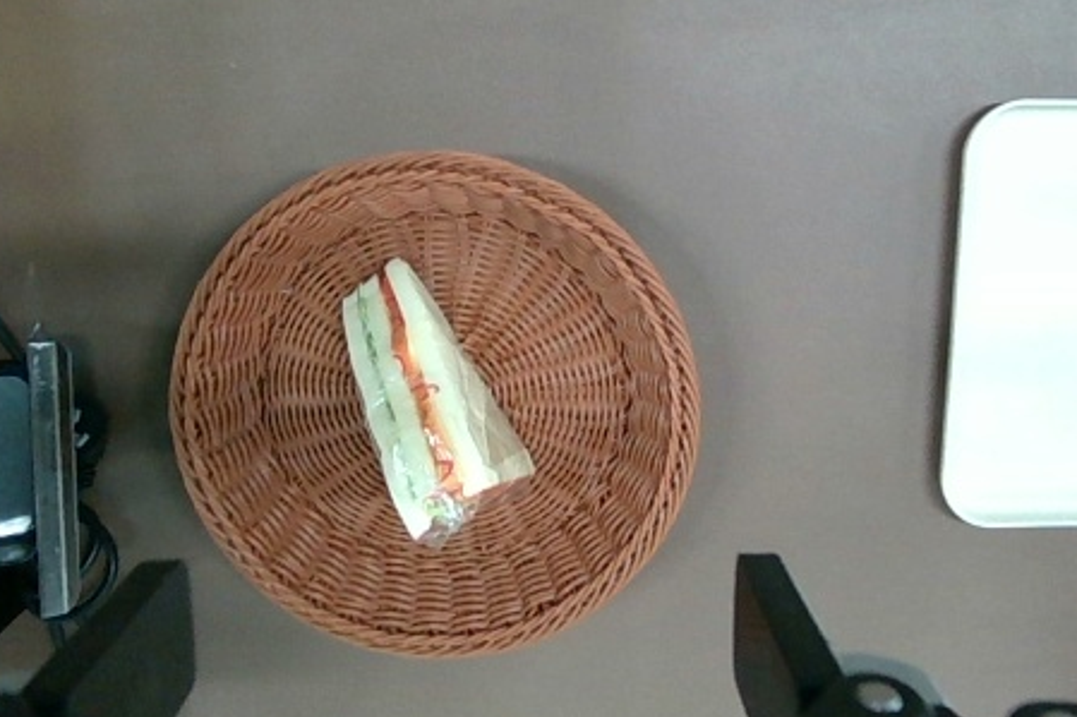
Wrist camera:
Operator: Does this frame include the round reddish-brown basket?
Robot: yes
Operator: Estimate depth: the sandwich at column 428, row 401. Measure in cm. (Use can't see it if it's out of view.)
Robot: 47.0
